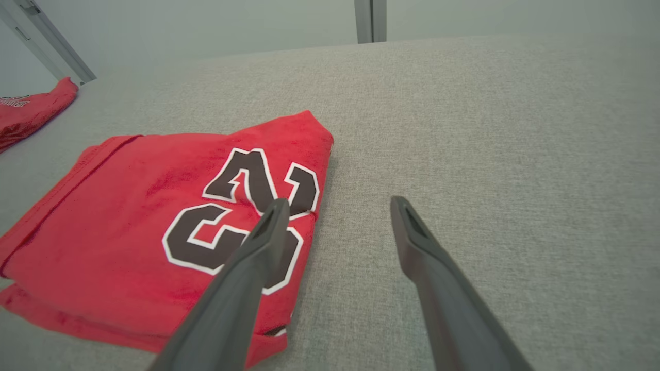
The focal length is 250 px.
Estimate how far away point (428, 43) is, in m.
0.341
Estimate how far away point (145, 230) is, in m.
0.158
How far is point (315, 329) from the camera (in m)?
0.143
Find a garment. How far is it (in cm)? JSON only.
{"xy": [129, 206], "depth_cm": 17.2}
